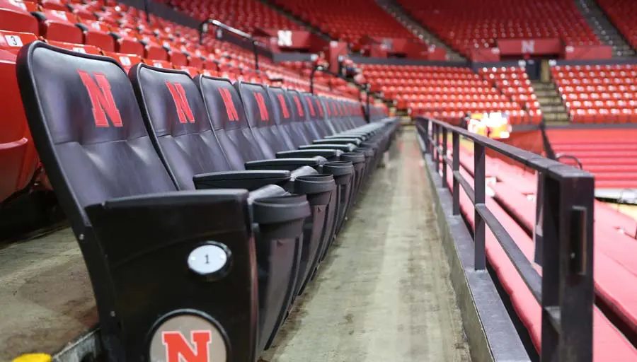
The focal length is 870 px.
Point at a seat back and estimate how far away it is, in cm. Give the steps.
Location: (87, 129)
Endpoints: (39, 42), (124, 195)
Apparent size = √((124 - 39)² + (195 - 42)²) = 175 px
True size ≈ 36.4 cm
Distance from the camera = focal length × true size / apparent size = 870 × 36.4 / 175 = 181.0 cm
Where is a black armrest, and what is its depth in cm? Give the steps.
Location: (165, 220)
Endpoints: (95, 230), (246, 207)
Apparent size = √((246 - 95)² + (230 - 207)²) = 153 px
True size ≈ 28.8 cm
Distance from the camera = focal length × true size / apparent size = 870 × 28.8 / 153 = 163.8 cm
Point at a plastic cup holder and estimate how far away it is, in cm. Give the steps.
Location: (281, 215)
Endpoints: (253, 218), (311, 213)
Apparent size = √((311 - 253)² + (218 - 213)²) = 58 px
True size ≈ 11.2 cm
Distance from the camera = focal length × true size / apparent size = 870 × 11.2 / 58 = 168.0 cm
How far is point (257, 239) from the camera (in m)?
1.71
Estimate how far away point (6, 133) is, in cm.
213.7
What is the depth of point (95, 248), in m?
1.70
